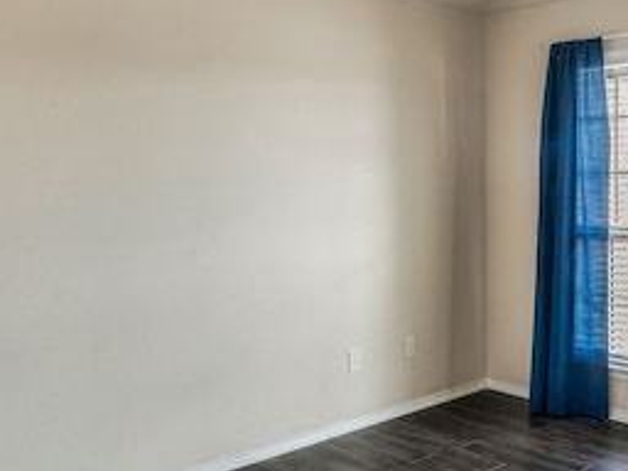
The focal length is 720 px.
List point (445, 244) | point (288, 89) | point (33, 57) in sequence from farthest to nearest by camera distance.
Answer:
1. point (445, 244)
2. point (288, 89)
3. point (33, 57)

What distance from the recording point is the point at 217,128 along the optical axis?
3.63 metres

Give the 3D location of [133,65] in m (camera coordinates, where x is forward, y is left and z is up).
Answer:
(3.39, 0.76, 0.76)

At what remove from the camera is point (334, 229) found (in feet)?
13.4

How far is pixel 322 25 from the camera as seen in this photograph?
13.0ft

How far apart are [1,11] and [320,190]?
5.46 feet

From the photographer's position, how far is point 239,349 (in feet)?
12.4

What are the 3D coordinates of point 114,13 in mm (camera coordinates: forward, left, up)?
(3330, 830, 972)

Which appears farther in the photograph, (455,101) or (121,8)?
(455,101)

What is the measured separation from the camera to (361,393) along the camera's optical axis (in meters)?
4.24

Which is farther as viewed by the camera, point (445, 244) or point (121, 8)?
point (445, 244)

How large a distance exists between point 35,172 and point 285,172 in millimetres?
1172

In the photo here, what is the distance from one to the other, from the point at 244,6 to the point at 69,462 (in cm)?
220

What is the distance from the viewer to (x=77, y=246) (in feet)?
10.9

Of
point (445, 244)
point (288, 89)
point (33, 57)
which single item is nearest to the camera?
point (33, 57)

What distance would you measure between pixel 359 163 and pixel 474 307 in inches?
52.1

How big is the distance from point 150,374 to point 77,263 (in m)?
0.60

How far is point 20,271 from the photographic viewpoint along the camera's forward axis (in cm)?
320

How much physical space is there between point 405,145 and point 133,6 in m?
1.72

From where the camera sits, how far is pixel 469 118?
15.1 ft

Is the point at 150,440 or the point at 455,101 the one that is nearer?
the point at 150,440

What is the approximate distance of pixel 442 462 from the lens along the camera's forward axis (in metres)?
3.59

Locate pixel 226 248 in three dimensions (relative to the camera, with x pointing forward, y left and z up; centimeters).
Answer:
(370, 39, -6)
